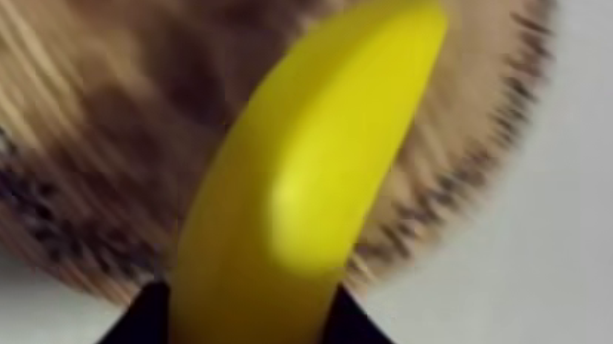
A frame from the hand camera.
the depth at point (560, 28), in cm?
About 27.6 cm

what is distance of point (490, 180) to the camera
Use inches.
About 10.8 in

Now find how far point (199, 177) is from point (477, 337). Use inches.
About 7.4 in

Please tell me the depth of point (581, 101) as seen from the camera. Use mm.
About 292 mm

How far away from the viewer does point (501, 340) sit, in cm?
About 32.1 cm

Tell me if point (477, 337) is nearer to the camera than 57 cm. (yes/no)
Yes

